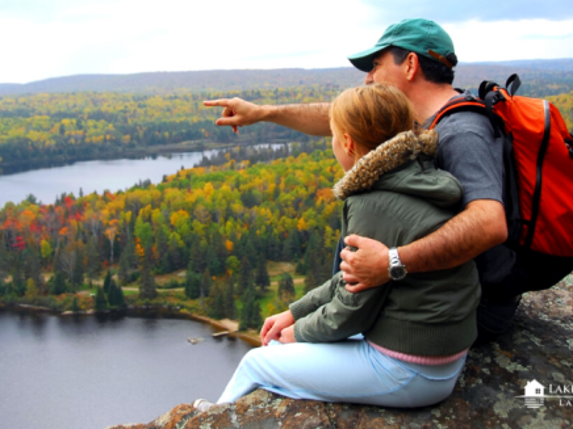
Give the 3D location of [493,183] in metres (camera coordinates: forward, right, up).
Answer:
(1.99, 0.71, 0.11)

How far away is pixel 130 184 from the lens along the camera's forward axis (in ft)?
243

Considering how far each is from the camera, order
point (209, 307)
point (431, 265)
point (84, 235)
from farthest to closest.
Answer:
point (84, 235), point (209, 307), point (431, 265)

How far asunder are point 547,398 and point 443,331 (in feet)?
1.81

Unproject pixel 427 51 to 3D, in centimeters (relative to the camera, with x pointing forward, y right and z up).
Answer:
(242, 59, 68)

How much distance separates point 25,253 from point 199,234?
14074 millimetres

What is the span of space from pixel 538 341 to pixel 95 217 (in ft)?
174

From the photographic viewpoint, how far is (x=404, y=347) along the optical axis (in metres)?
1.98

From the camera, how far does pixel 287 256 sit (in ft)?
156

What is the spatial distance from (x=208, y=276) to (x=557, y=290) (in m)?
39.2

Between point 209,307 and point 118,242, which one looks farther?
point 118,242

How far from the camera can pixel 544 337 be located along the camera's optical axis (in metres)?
2.54

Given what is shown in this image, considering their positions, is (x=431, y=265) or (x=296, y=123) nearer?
(x=431, y=265)

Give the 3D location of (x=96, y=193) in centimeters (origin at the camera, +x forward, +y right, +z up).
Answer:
(6189, -2053, 227)

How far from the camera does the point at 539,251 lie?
221 cm

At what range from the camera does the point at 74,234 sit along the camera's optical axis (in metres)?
49.7

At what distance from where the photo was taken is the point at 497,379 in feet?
7.38

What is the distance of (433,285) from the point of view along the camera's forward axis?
6.35 feet

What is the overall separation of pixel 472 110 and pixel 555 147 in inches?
12.7

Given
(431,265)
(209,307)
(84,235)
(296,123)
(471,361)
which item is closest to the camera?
(431,265)

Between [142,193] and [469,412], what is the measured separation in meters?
58.9

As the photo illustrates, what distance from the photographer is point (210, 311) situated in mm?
38099

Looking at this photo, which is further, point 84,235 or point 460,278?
point 84,235
